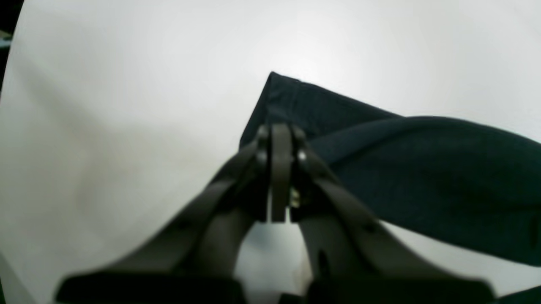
Between the spot at pixel (325, 241) and the spot at pixel (34, 162), the one lying at greater depth is the spot at pixel (34, 162).
The t-shirt at (422, 177) lies at roughly 169 millimetres from the camera.
Measured from the camera, the spot at pixel (225, 15) is 183 millimetres away.
The spot at pixel (316, 51) has a depth from the camera of 178 millimetres.
From the viewpoint of this photo, the spot at pixel (144, 170) is 180 millimetres away.
